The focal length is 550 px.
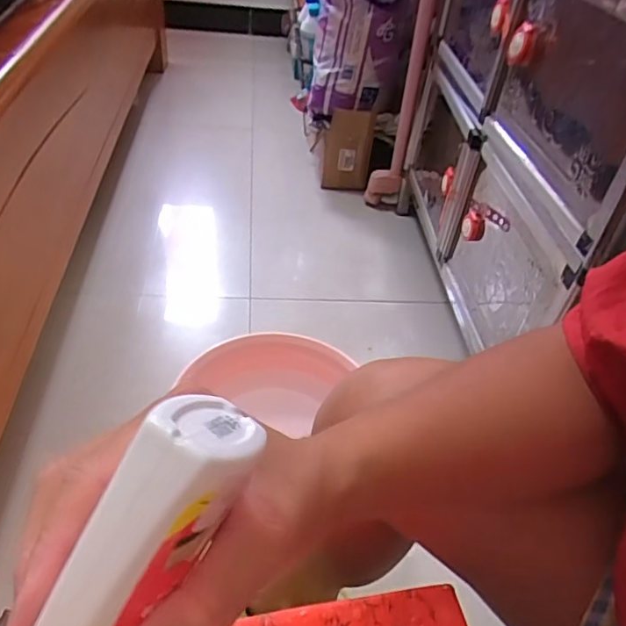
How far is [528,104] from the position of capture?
761mm

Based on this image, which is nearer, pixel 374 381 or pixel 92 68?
pixel 374 381

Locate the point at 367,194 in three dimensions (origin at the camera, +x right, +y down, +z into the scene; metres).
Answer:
(0.144, -0.314, 1.481)

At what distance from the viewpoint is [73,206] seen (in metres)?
1.315

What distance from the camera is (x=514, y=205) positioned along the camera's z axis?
822 millimetres

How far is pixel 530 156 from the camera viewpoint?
29.25 inches

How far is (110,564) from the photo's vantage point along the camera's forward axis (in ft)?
0.457

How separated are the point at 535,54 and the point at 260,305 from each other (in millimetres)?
672

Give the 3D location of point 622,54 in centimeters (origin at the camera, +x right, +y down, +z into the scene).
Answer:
(31.7, -26.5, 58.1)

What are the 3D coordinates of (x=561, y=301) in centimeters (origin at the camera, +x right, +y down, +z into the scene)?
(30.2, -1.4, 68.1)

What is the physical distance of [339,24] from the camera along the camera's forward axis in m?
1.330

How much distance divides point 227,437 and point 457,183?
36.61 inches

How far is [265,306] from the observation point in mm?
1175

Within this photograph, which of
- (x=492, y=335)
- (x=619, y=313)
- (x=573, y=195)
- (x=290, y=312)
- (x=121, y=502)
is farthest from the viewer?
(x=290, y=312)

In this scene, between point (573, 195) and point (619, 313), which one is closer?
point (619, 313)

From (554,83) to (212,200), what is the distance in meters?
1.366

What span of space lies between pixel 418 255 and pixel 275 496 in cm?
131.9

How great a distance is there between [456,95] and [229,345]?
2.386 ft

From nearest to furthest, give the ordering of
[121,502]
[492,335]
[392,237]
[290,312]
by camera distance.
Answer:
[121,502], [492,335], [290,312], [392,237]

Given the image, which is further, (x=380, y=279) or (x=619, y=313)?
(x=380, y=279)

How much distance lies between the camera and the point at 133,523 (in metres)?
0.139

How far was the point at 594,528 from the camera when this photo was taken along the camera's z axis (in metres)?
0.342

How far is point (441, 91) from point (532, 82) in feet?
1.772
